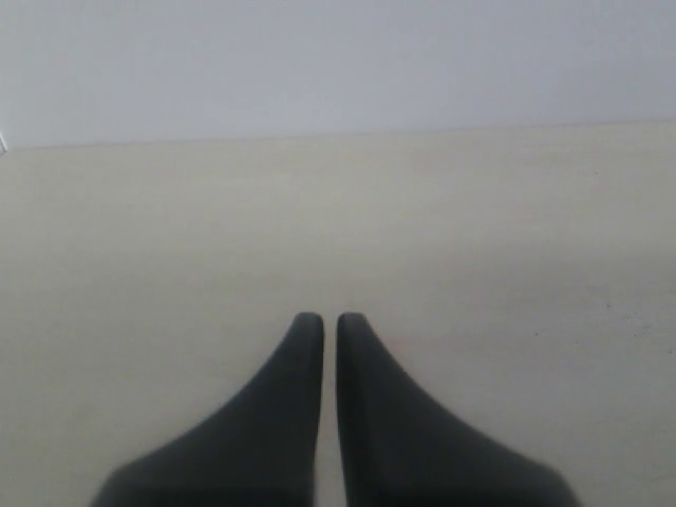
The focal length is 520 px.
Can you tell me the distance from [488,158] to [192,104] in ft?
1.203

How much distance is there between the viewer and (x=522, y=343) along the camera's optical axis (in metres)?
0.362

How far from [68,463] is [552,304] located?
34.0 cm

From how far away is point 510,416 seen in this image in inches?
12.39

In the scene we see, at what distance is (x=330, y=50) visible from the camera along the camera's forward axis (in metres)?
0.615

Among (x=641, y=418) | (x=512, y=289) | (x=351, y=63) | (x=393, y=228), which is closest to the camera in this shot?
(x=641, y=418)

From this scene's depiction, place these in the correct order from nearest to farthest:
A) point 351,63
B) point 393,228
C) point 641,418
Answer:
point 641,418
point 393,228
point 351,63

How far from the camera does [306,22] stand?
595mm

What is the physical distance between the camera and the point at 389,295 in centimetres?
41.2

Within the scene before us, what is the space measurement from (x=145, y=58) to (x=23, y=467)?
46.5 cm

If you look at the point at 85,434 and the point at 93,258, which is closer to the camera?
the point at 85,434

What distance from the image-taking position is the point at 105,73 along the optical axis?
2.068 feet

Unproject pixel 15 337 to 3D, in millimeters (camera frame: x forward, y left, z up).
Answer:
(399, 243, -82)

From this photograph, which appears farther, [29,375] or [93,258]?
[93,258]

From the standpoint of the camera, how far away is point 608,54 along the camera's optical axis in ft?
2.020

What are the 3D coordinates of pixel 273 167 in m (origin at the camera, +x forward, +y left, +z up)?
(0.615, 0.075, 0.074)

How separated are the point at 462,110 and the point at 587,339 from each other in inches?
14.79

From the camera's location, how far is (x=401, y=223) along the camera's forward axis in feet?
1.629

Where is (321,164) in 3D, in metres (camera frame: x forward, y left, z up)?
(0.612, 0.017, 0.078)

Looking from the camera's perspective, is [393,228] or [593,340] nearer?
[593,340]

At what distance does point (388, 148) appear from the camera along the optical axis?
0.639 metres

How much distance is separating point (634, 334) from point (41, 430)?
1.293 feet

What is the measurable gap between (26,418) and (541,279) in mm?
379
